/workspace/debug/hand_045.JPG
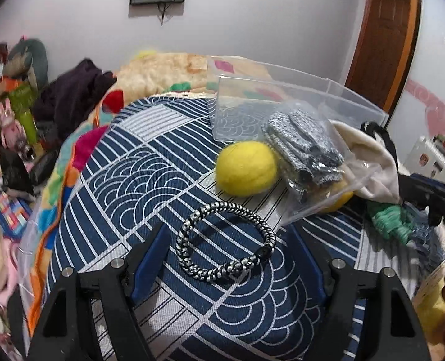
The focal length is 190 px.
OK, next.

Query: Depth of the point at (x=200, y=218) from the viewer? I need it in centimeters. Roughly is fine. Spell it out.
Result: Twelve centimetres.
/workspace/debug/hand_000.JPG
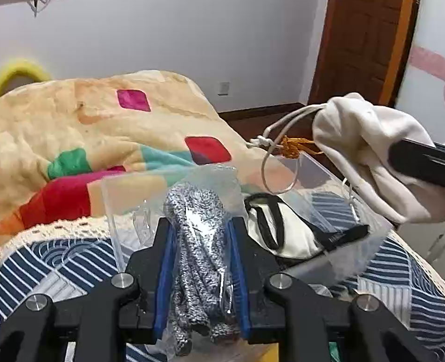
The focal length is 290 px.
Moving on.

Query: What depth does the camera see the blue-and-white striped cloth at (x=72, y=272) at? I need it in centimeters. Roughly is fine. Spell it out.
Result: Twenty-four centimetres.
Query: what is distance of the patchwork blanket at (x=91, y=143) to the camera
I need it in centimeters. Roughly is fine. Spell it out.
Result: Fifty-six centimetres.
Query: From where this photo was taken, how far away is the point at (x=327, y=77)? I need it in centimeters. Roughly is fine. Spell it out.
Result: Two hundred ten centimetres.
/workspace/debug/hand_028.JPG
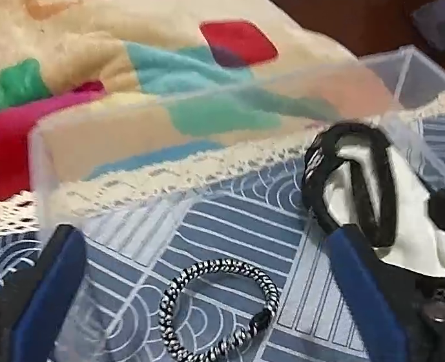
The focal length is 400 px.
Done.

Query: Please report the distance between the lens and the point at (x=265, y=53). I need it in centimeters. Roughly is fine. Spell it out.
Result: Fifty-one centimetres.
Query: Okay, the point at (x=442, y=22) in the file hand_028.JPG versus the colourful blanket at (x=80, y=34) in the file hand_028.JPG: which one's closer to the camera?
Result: The colourful blanket at (x=80, y=34) in the file hand_028.JPG.
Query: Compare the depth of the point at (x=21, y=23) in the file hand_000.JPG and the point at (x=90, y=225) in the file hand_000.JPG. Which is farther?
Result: The point at (x=21, y=23) in the file hand_000.JPG.
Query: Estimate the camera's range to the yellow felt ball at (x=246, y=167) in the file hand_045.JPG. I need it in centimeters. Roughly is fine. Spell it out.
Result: Thirteen centimetres.
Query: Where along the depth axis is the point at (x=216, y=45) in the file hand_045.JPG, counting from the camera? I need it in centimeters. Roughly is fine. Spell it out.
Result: One hundred twenty-six centimetres.
